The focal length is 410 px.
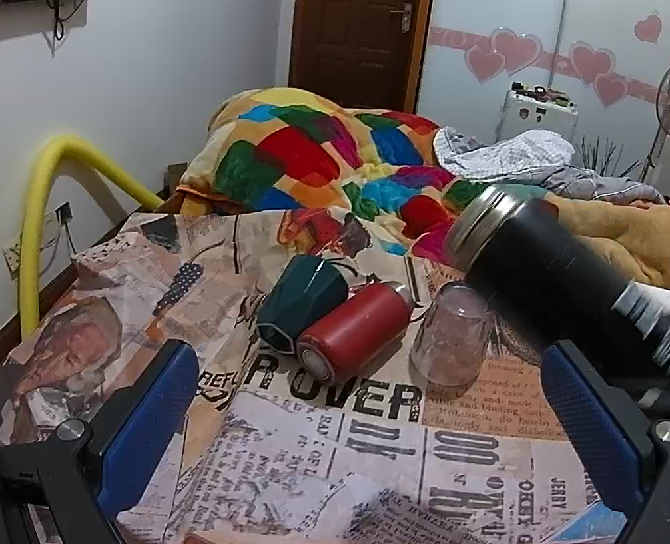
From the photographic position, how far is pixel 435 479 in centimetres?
30.2

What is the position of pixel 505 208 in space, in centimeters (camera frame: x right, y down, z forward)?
(8.0, -2.9, 18.0)

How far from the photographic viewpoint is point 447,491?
292 mm

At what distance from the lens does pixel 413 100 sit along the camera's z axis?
6.772 feet

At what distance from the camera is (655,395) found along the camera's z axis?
116 mm

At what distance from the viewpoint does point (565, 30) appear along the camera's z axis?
1640 millimetres

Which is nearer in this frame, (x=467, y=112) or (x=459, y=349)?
(x=459, y=349)

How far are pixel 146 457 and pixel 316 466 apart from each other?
257 mm

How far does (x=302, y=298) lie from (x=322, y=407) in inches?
4.11

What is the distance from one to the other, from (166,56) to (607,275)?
1.829 meters

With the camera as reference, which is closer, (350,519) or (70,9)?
(350,519)

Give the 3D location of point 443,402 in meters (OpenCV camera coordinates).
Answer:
(0.100, 0.125, 0.365)

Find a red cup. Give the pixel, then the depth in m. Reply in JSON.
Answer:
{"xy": [355, 332], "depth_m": 0.370}

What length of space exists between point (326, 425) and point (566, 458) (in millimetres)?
224

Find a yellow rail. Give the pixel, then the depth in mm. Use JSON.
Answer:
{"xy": [36, 225], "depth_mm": 971}

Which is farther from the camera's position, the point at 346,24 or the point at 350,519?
the point at 346,24

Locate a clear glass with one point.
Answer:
(450, 341)

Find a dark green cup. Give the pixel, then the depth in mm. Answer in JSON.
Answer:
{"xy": [303, 303], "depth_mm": 390}

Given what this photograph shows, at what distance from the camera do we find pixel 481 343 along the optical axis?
1.169 feet

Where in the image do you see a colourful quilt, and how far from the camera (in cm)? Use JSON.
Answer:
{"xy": [329, 158], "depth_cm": 85.2}

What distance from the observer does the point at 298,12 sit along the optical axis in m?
2.484

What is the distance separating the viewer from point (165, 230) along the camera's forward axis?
0.753 meters

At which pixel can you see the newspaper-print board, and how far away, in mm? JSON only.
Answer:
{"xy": [369, 457], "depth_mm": 321}
